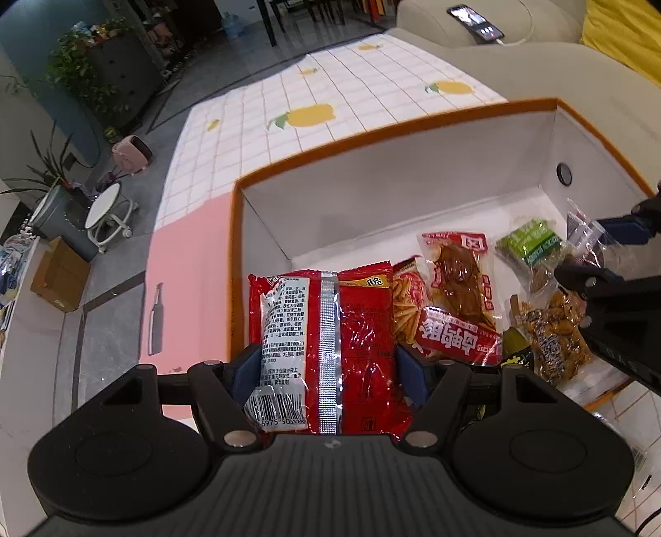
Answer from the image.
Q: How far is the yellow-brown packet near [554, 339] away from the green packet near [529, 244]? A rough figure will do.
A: 8 centimeters
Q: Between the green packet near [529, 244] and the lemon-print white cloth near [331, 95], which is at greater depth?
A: the lemon-print white cloth
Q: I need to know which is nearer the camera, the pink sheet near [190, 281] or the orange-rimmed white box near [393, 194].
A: the orange-rimmed white box
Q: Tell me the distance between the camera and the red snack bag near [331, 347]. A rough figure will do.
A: 13 centimeters
